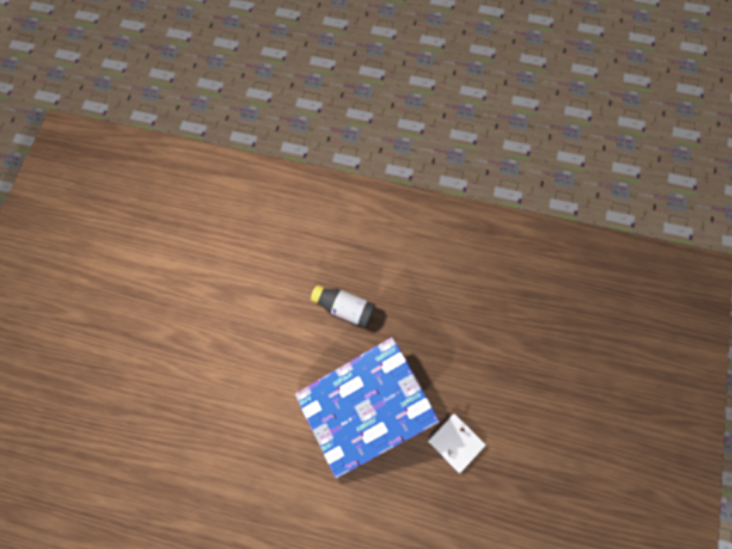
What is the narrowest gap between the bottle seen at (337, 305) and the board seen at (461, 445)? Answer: 21.4 cm
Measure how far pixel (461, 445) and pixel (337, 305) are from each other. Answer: 31.9 cm
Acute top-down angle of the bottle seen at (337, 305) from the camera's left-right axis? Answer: 23°
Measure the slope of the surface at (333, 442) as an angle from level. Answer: 16°
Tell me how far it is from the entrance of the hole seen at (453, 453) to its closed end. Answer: 0.6 cm
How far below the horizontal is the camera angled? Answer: 70°
